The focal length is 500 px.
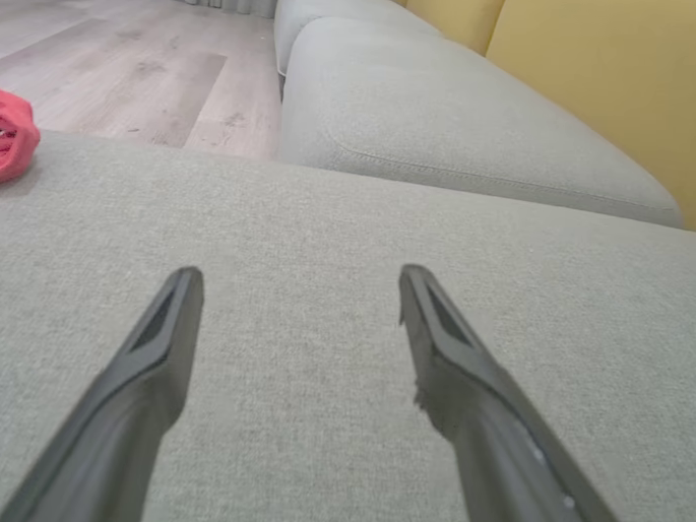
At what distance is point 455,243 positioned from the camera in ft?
1.212

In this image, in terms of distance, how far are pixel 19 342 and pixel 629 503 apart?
0.898ft

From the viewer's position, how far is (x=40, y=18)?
2.107 meters

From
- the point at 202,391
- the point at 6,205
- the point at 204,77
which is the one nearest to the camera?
the point at 202,391

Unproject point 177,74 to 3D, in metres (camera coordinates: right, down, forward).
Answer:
(-0.654, -0.718, 1.826)

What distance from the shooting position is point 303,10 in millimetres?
1729

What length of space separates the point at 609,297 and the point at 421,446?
204mm

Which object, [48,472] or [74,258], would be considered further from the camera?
[74,258]

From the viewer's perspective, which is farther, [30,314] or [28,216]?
[28,216]

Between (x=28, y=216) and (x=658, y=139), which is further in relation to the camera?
(x=658, y=139)

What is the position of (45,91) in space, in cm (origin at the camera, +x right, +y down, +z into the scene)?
(-92.0, -51.6, 140.1)

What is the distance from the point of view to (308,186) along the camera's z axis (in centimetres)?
41.2

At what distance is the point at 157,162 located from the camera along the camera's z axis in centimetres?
39.2

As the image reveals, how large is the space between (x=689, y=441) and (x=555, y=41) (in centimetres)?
121.9

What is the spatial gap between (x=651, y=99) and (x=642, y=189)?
0.281 metres

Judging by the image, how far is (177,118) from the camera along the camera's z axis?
1458 millimetres

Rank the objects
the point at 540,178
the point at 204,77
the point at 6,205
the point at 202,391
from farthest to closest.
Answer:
1. the point at 204,77
2. the point at 540,178
3. the point at 6,205
4. the point at 202,391

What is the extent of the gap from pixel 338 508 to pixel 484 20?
5.792 ft

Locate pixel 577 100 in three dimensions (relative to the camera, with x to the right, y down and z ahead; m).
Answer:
(0.503, -0.355, 1.122)

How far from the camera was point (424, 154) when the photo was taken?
0.654 metres

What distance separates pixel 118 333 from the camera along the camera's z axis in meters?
0.226

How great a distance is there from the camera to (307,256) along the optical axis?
1.021 feet

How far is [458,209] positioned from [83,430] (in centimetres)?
40.0
